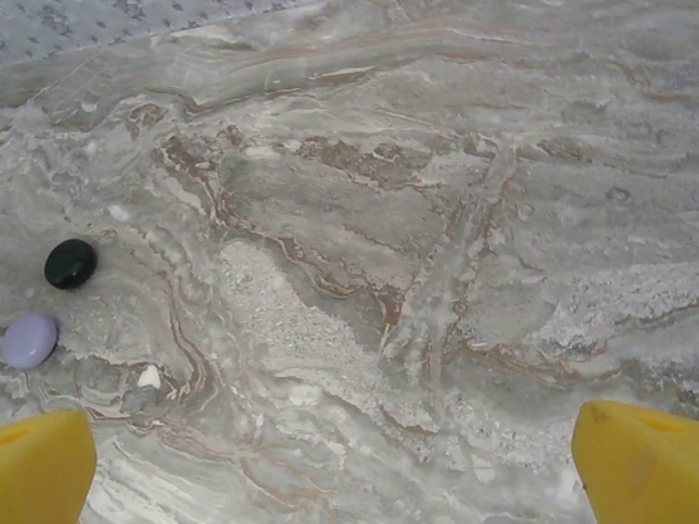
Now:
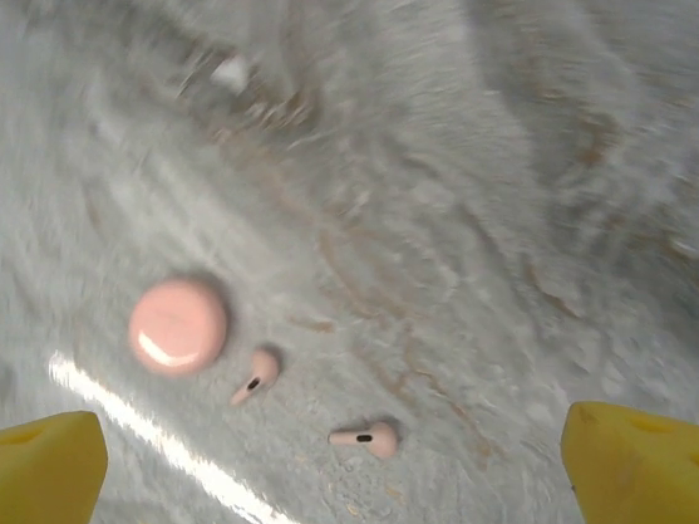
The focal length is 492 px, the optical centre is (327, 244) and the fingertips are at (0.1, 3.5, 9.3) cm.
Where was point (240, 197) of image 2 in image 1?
[179, 462]
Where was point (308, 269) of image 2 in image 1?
[241, 493]
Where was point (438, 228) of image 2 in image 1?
[316, 416]
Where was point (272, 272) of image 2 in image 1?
[218, 508]
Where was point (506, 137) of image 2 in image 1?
[333, 332]
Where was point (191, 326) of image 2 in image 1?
out of view
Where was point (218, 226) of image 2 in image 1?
[171, 492]
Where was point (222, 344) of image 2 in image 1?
out of view
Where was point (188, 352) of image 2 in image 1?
out of view
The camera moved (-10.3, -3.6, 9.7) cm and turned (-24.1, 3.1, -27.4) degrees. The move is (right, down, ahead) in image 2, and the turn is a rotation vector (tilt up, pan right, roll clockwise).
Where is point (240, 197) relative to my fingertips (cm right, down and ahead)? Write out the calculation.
Same point in image 1: (179, 462)
Lens distortion: small
Corrected for the turn = (179, 462) rotated by (24.1, -3.1, 27.4) degrees = (126, 159)
Disparity in x = 126 - 240 = -114 px
Pixels from centre = 126 - 327 = -201 px
Depth = (focal length * move right - pixels from centre * move ahead) / disparity = (492 * (-10.3) - (-201) * 9.7) / (-114) = (-5067.6 - (-1949.7)) / (-114) = -3117.9 / (-114) = 27.4 cm
Right of the camera = (x - centre x) * depth / focal length = (240 - 327) * 27.4 / 492 = -4.8 cm
Down from the camera = (y - centre y) * depth / focal length = (197 - 244) * 27.4 / 492 = -2.6 cm
Offset = (right, down, depth) - fingertips = (-4.8, -2.6, 27.4) - (0.1, 3.5, 9.3) = (-4.9, -6.1, 18.1) cm
Between the fingers? no
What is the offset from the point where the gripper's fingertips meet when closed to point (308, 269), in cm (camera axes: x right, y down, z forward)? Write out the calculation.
Same point in image 1: (241, 493)
Lens distortion: small
Corrected for the turn = (241, 493) rotated by (24.1, -3.1, 27.4) degrees = (172, 210)
Disparity in x = 172 - 308 = -136 px
Pixels from centre = 172 - 327 = -155 px
Depth = (focal length * move right - pixels from centre * move ahead) / disparity = (492 * (-10.3) - (-155) * 9.7) / (-136) = (-5067.6 - (-1503.5)) / (-136) = -3564.1 / (-136) = 26.2 cm
Right of the camera = (x - centre x) * depth / focal length = (308 - 327) * 26.2 / 492 = -1.0 cm
Down from the camera = (y - centre y) * depth / focal length = (269 - 244) * 26.2 / 492 = 1.3 cm
Offset = (right, down, depth) - fingertips = (-1.0, 1.3, 26.2) - (0.1, 3.5, 9.3) = (-1.1, -2.2, 16.9) cm
Between the fingers? no
